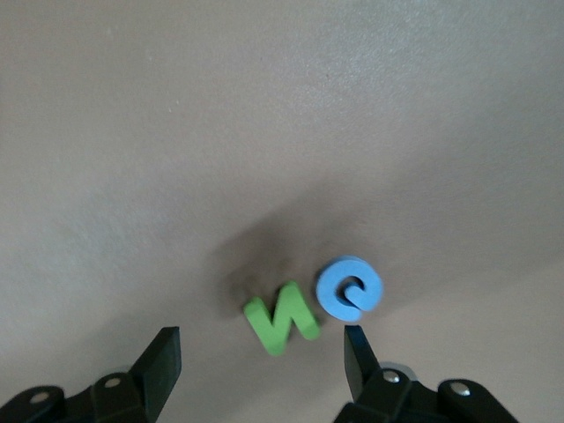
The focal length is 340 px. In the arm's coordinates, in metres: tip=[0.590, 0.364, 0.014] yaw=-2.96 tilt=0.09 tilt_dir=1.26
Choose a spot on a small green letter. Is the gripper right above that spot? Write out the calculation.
Small green letter: pixel (273, 332)
Spot straight below the gripper: (263, 328)
Offset right in the image ~ 0.005 m
Offset up in the image ~ -0.002 m
Image right, in the arm's axes = (cos(yaw), sin(yaw)) = (cos(-2.96), sin(-2.96)) = (-0.984, -0.181)
Image up, in the arm's axes = (-sin(yaw), cos(yaw)) = (0.181, -0.984)
Move = offset right * image right + offset up * image up = 0.005 * (-0.984, -0.181) + (-0.002) * (0.181, -0.984) = (-0.005, 0.001) m
Target = tip + move = (0.590, 0.364) + (-0.005, 0.001) = (0.585, 0.365) m
Distance to move = sqrt((-0.005)**2 + 0.001**2) = 0.005 m
Lined up (within 0.02 m)? 0.005 < 0.02, so yes
